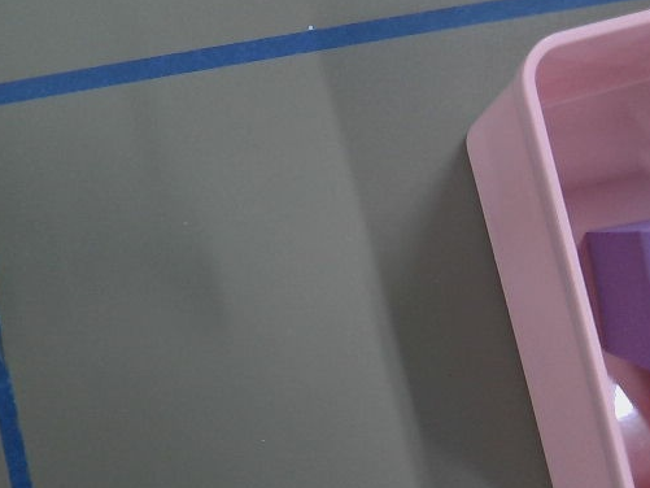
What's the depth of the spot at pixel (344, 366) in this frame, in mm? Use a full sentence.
In camera coordinates, the spot at pixel (344, 366) has a depth of 296 millimetres.
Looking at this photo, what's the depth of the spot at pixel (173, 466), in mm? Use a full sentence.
From where the picture was taken, the spot at pixel (173, 466) is about 294 millimetres away.
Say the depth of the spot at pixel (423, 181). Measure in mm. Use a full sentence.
The camera sees the spot at pixel (423, 181) at a depth of 296 millimetres.
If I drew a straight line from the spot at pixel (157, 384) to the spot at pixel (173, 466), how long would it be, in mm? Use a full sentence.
The spot at pixel (157, 384) and the spot at pixel (173, 466) are 41 millimetres apart.
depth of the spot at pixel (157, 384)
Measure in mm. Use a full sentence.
The z-distance from the camera to the spot at pixel (157, 384) is 293 millimetres.
